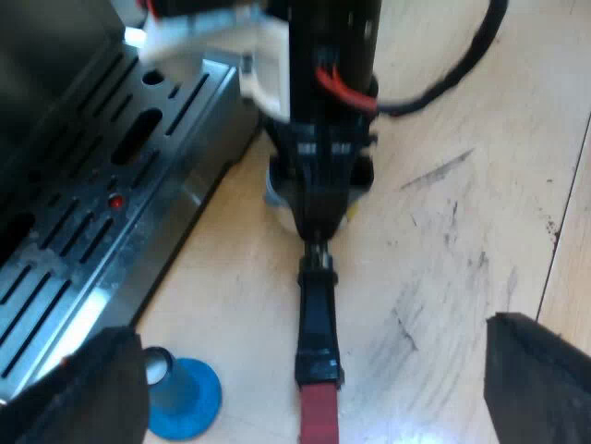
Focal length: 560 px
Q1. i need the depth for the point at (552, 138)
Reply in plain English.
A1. The z-distance from the camera to the point at (552, 138) is 43.6 centimeters.

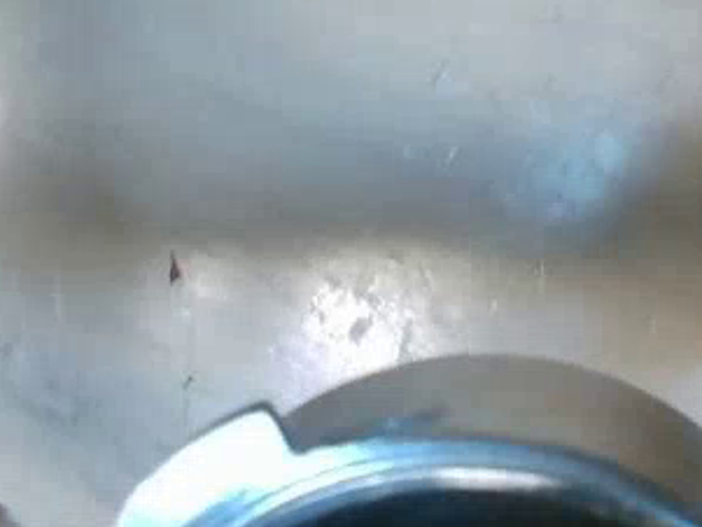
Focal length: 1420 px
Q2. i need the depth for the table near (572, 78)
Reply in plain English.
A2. The z-distance from the camera to the table near (572, 78) is 24.3 centimeters.

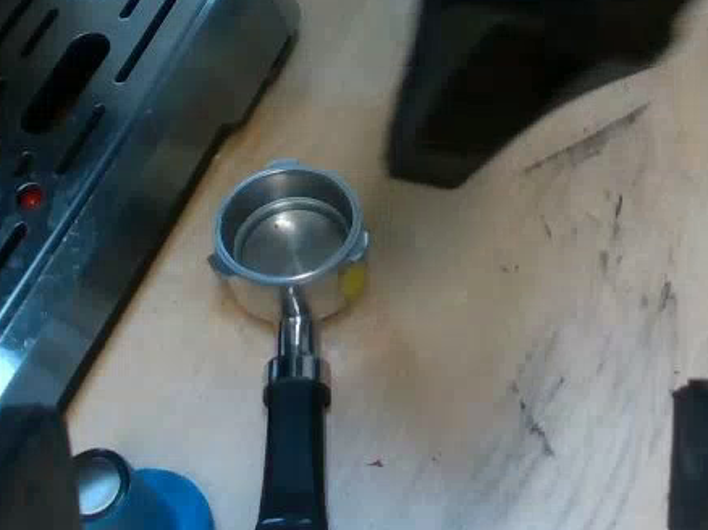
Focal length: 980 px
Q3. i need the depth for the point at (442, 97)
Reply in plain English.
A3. The z-distance from the camera to the point at (442, 97) is 21.3 centimeters.

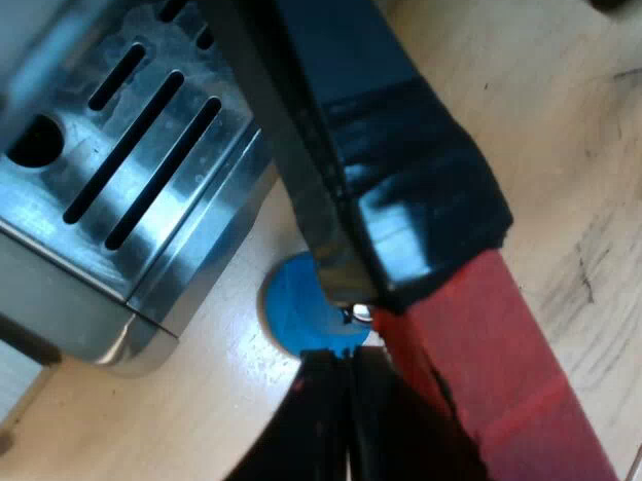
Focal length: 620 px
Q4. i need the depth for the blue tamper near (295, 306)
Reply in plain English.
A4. The z-distance from the camera to the blue tamper near (295, 306) is 26.0 centimeters.

